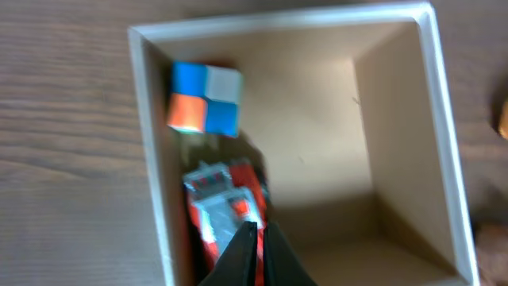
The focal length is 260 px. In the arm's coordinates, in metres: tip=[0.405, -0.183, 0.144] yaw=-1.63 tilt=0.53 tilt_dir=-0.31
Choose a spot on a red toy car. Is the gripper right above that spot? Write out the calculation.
Red toy car: at (225, 208)
Spot straight below the gripper: (237, 201)
Gap right in the image ≈ -0.008 m
Gap up in the image ≈ -0.003 m
Image right, in the arm's axes = (cos(yaw), sin(yaw)) = (cos(-1.63), sin(-1.63)) = (-0.059, -0.998)
Image up, in the arm's axes = (-sin(yaw), cos(yaw)) = (0.998, -0.059)
Move = gap right * image right + gap up * image up = -0.008 * (-0.059, -0.998) + (-0.003) * (0.998, -0.059) = (-0.003, 0.008) m
New position = tip + move = (0.405, -0.183) + (-0.003, 0.008) = (0.402, -0.175) m
Length of the move = sqrt((-0.003)^2 + 0.008^2) = 0.009 m
Lined up (within 0.02 m)? 0.009 < 0.02, so yes
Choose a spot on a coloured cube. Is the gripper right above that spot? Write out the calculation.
Coloured cube: at (205, 98)
Spot straight below the gripper: (237, 201)
Gap right in the image ≈ -0.023 m
Gap up in the image ≈ 0.072 m
Image right, in the arm's axes = (cos(yaw), sin(yaw)) = (cos(-1.63), sin(-1.63)) = (-0.059, -0.998)
Image up, in the arm's axes = (-sin(yaw), cos(yaw)) = (0.998, -0.059)
Move = gap right * image right + gap up * image up = -0.023 * (-0.059, -0.998) + 0.072 * (0.998, -0.059) = (0.073, 0.019) m
New position = tip + move = (0.405, -0.183) + (0.073, 0.019) = (0.478, -0.164) m
Length of the move = sqrt(0.073^2 + 0.019^2) = 0.075 m
Lined up (within 0.02 m)? 0.075 >= 0.02, so no
